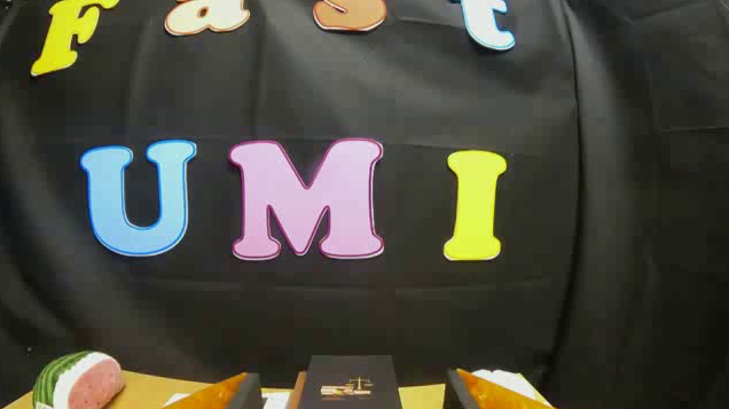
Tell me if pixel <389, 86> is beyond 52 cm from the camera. yep
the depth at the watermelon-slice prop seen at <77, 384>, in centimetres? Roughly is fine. Roughly 47 cm from the viewpoint.
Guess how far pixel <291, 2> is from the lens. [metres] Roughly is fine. It's 0.84 m away.
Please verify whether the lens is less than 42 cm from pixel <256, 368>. nope
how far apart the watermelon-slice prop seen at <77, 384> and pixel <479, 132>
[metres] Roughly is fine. 1.12 m
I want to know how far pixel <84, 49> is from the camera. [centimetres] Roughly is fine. It's 75 cm away.
